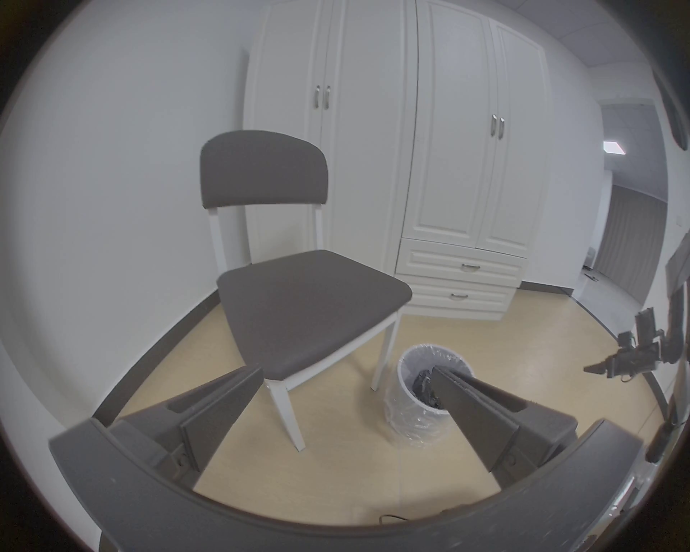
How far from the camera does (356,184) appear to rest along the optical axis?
2.518ft

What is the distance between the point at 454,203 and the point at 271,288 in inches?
33.05

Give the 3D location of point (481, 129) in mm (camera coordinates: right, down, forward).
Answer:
(613, -655, 569)

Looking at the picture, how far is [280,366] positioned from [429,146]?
3.002ft

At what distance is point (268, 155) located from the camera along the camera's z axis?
0.427 meters

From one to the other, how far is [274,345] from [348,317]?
133 mm

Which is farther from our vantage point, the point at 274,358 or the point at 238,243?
the point at 238,243

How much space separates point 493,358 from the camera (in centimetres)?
72.8

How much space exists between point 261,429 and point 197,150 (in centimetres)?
120.7

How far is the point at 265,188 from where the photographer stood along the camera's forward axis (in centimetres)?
45.2

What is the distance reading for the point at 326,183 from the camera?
580 millimetres

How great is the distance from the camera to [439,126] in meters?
0.604

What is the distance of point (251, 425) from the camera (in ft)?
1.495

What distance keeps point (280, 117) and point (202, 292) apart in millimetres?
964

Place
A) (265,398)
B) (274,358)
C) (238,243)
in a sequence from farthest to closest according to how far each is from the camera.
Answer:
(238,243)
(265,398)
(274,358)

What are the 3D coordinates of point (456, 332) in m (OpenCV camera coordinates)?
(0.624, 0.309, 0.912)

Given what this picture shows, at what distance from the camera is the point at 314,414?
52.4 centimetres

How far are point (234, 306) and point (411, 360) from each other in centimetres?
47.7

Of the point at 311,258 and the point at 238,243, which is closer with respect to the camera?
the point at 311,258

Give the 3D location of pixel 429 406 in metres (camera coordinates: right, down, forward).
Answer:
(0.195, 0.294, 0.345)

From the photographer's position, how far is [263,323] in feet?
0.945

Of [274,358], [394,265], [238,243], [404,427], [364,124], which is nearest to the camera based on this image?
[274,358]

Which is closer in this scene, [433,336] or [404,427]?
[404,427]
